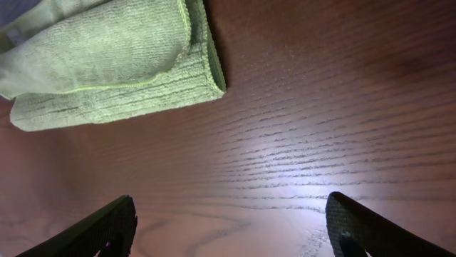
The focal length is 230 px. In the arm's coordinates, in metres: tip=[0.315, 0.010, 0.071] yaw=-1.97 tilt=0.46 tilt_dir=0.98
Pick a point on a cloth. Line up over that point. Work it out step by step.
Cloth: at (115, 61)
Going straight down, the gripper lands at: (277, 140)
Gap right in the image ~ -0.140 m
Gap up in the image ~ 0.052 m
Image right, in the arm's axes = (cos(yaw), sin(yaw)) = (cos(-1.97), sin(-1.97)) = (-0.389, -0.921)
Image up, in the arm's axes = (-sin(yaw), cos(yaw)) = (0.921, -0.389)
Move = gap right * image right + gap up * image up = -0.140 * (-0.389, -0.921) + 0.052 * (0.921, -0.389) = (0.102, 0.109) m
Goal = tip + move = (0.315, 0.010) + (0.102, 0.109) = (0.417, 0.119) m
Distance to move = sqrt(0.102**2 + 0.109**2) = 0.149 m
Lined up before the move (within 0.02 m)? 0.149 >= 0.02, so no
